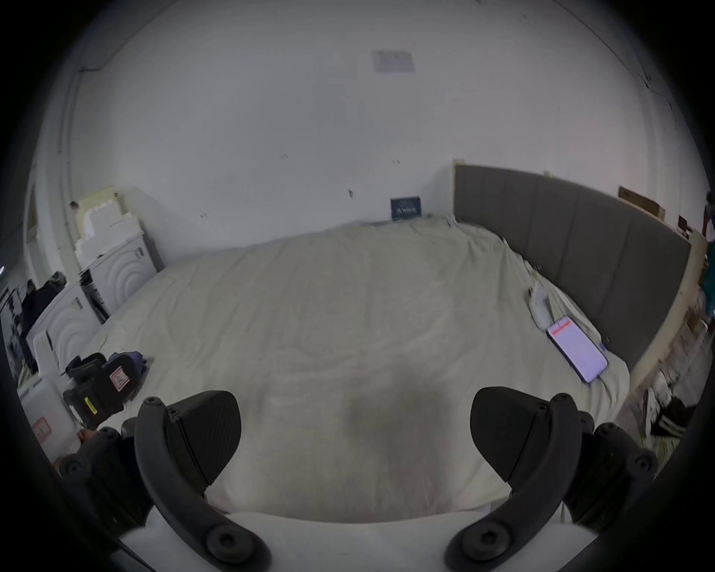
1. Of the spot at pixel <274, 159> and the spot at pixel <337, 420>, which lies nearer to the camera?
the spot at pixel <337, 420>
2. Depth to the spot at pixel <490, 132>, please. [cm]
88.8 cm
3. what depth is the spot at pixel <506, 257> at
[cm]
55.7 cm
